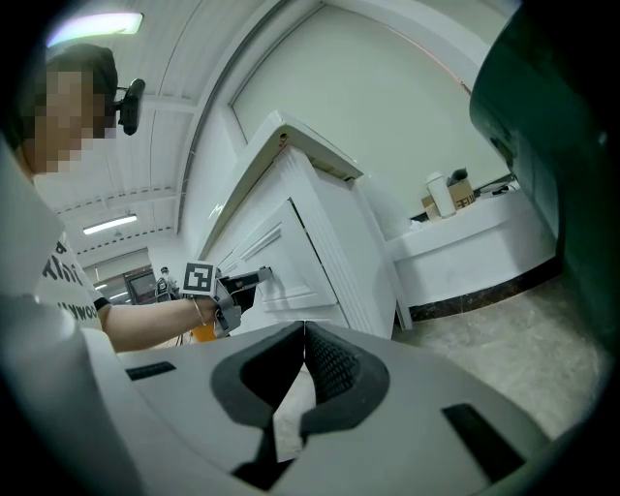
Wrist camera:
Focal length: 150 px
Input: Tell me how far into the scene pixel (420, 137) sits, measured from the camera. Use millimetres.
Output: Somewhere near 523 millimetres.
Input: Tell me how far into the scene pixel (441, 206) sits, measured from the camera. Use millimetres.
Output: Somewhere near 476 millimetres.
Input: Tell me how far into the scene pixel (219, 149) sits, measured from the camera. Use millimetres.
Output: Somewhere near 1247 millimetres.
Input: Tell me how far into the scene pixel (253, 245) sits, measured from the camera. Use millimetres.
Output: Somewhere near 389 millimetres.
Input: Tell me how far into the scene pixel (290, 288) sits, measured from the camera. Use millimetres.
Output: Somewhere near 349 millimetres.
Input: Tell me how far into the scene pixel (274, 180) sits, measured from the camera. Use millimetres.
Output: Somewhere near 291 millimetres.
